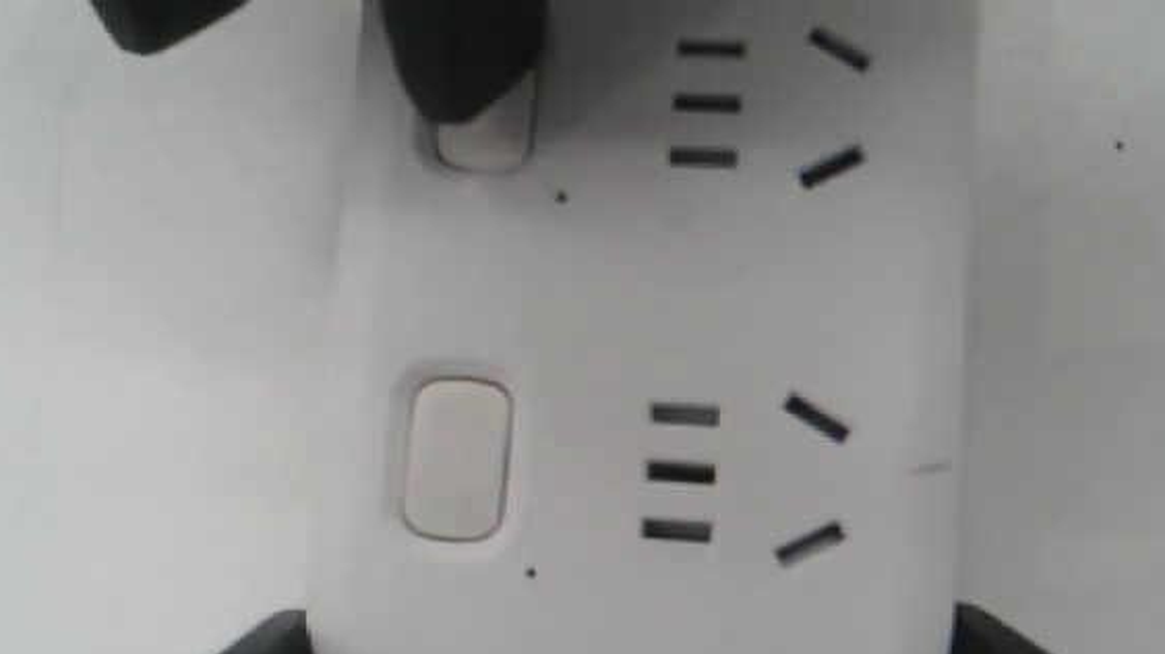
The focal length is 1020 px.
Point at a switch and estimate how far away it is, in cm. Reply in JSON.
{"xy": [462, 414], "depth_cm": 11.3}
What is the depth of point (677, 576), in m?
0.109
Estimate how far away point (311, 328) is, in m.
0.144
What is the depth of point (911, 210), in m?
0.113
